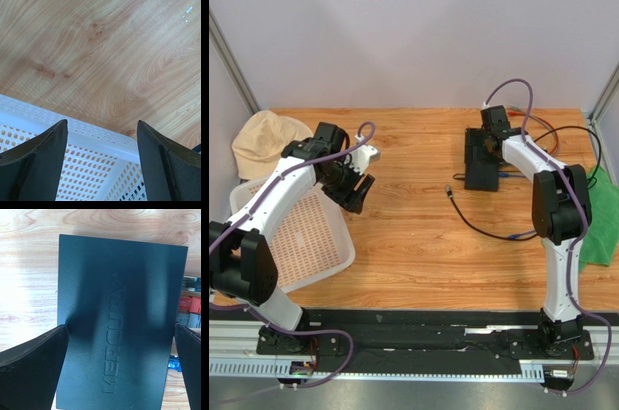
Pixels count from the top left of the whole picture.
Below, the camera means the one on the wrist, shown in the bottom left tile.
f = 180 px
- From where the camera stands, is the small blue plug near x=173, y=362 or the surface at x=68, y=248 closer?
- the surface at x=68, y=248
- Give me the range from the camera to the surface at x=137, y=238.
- 6.2in
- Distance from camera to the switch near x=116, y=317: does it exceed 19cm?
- no
